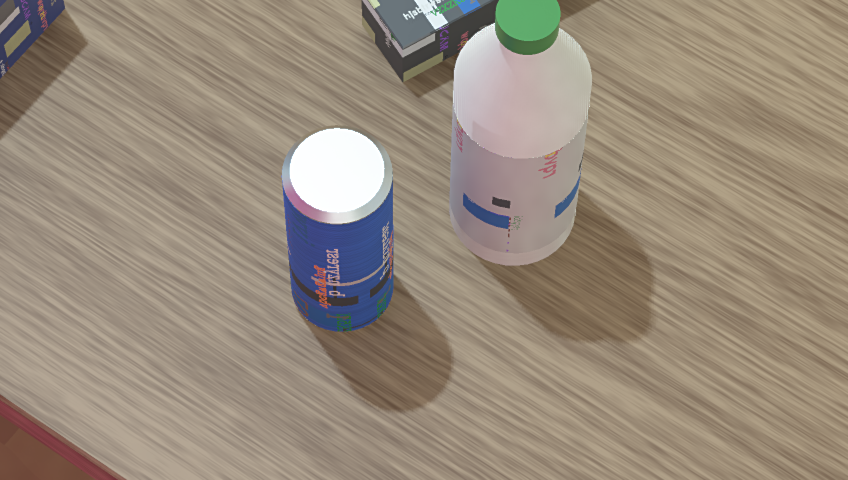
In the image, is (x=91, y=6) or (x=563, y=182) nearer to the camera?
(x=563, y=182)

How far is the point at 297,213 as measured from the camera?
1315mm

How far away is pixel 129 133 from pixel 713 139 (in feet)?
1.024

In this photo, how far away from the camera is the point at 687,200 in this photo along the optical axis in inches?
57.47

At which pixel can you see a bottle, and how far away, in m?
(518, 134), 1.314 m

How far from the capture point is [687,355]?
1.420 m

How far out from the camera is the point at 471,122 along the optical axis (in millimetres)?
1324

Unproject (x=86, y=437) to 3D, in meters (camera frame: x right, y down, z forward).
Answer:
(-0.171, 0.100, 1.398)

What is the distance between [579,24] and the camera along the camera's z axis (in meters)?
1.506

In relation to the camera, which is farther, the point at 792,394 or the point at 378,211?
the point at 792,394

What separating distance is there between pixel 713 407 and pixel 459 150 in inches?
7.42

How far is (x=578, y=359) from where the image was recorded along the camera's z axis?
4.656 feet

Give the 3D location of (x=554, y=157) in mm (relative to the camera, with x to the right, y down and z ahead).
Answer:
(63, -40, 1342)

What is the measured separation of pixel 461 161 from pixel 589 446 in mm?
160

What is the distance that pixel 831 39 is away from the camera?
1503mm

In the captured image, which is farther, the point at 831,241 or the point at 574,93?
the point at 831,241

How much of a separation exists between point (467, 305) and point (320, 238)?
13.4cm

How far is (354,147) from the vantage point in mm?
1320
